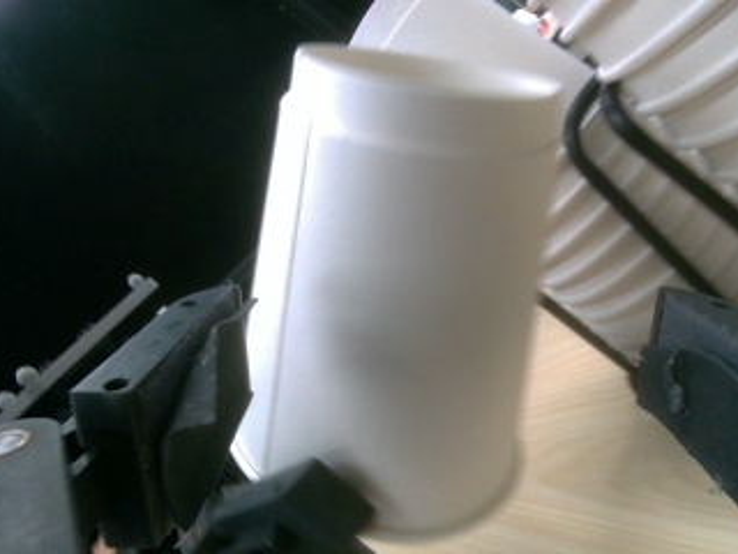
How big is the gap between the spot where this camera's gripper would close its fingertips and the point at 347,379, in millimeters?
26

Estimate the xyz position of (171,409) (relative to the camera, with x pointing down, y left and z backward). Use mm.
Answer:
(17, 25, -66)

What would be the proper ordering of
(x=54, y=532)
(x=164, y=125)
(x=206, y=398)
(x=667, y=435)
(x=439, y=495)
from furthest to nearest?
(x=164, y=125), (x=667, y=435), (x=439, y=495), (x=206, y=398), (x=54, y=532)

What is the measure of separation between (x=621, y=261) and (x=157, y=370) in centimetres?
17.4

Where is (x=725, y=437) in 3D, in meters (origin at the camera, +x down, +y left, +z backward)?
(0.023, -0.050, -0.067)

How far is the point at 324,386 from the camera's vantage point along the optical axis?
4.48 inches

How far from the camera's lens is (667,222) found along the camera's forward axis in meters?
0.175

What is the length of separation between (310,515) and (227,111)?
1.540 meters

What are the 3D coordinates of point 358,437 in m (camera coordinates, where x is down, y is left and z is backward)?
(0.037, 0.002, -0.117)

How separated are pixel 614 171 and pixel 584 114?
2.3cm

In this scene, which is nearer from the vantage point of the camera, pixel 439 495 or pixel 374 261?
pixel 374 261

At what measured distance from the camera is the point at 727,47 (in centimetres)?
10.7

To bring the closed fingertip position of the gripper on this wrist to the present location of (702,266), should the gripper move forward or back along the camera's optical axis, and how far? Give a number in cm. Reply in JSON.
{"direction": "forward", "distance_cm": 6.5}

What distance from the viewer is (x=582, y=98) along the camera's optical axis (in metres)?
0.165

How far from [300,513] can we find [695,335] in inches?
3.42

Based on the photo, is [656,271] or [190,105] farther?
[190,105]

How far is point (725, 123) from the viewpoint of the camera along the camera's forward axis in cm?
12.0

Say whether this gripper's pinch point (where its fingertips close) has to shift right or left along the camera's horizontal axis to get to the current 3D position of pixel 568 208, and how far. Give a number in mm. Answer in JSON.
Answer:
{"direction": "right", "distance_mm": 59}

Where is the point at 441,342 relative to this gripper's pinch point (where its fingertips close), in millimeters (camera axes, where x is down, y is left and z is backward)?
(8, -1, 0)

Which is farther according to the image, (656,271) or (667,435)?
(667,435)

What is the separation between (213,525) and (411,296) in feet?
0.254

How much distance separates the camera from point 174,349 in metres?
0.069

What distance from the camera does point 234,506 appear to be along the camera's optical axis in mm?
120

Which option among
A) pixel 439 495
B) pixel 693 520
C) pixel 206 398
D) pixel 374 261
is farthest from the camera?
pixel 693 520

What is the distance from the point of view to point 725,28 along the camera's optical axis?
0.105m

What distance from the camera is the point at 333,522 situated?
11.5 cm

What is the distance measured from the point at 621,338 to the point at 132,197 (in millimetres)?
1300
